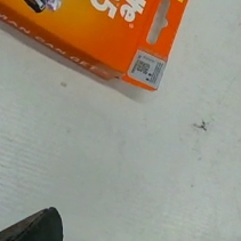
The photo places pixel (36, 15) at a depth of 26 centimetres.
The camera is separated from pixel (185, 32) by 33 centimetres.
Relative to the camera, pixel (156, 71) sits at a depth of 29 centimetres.
